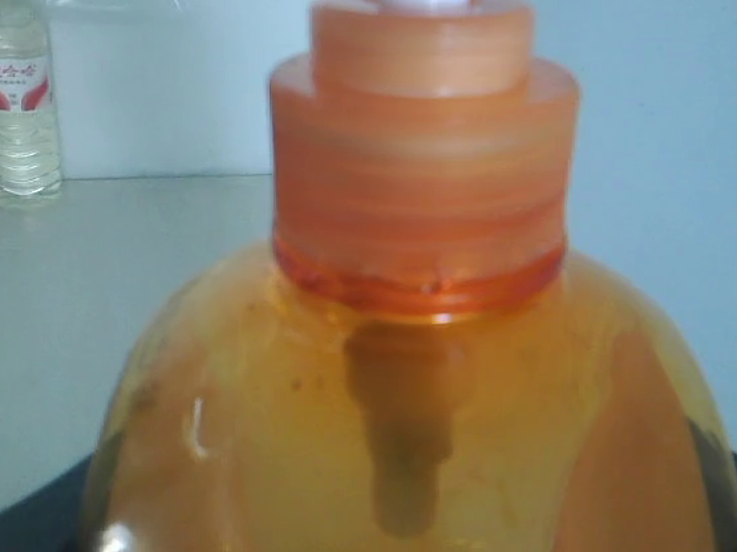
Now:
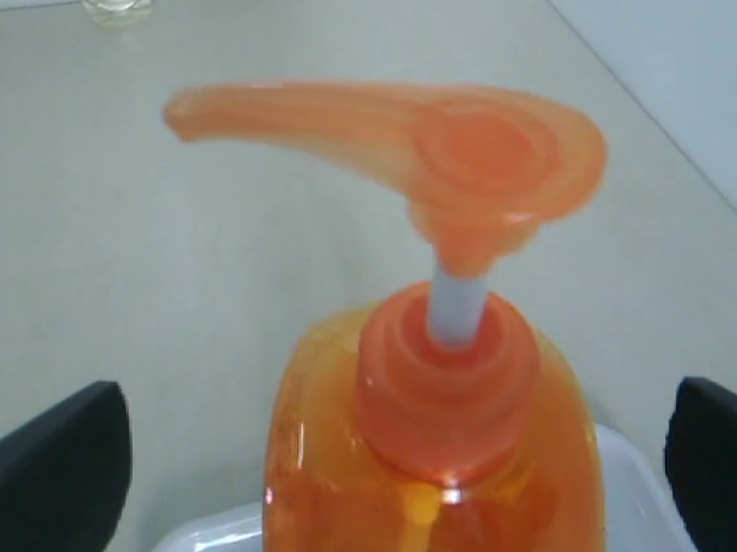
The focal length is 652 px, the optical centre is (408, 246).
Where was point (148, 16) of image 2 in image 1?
[55, 201]
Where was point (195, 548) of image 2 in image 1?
out of view
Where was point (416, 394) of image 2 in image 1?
moved
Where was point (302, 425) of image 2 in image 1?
moved
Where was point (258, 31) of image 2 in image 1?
[166, 221]
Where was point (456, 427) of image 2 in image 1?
moved
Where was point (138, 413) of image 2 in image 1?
out of view
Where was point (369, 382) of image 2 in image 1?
moved
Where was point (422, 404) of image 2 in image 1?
moved
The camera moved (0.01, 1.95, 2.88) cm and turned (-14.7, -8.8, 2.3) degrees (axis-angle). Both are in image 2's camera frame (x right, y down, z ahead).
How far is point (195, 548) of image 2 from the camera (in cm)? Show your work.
Match in image 1: out of view, so can't triangulate
Estimated depth ≈ 31.7 cm
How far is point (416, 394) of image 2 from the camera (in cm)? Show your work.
Match in image 1: it moved, so can't triangulate
Estimated depth ≈ 11.5 cm
